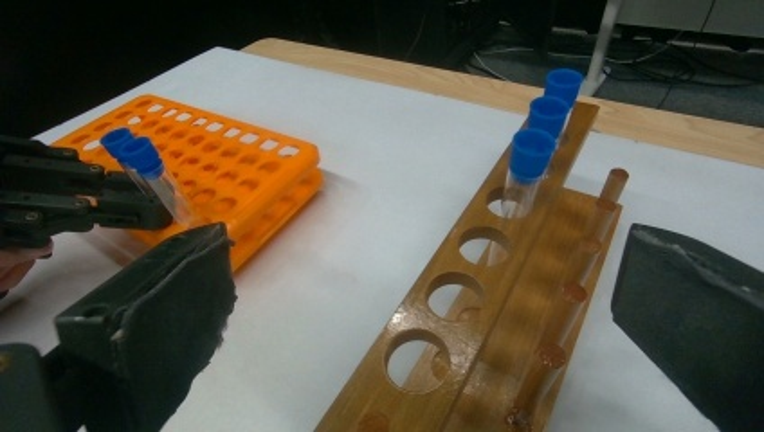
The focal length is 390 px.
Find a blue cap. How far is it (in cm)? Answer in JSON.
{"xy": [532, 152], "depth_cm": 15.8}
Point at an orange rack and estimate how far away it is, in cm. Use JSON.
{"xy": [245, 171], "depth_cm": 29.2}
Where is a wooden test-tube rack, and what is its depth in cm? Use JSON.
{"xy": [482, 386], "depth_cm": 19.7}
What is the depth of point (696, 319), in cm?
6.6
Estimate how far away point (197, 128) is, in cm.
34.6
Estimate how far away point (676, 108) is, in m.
1.41
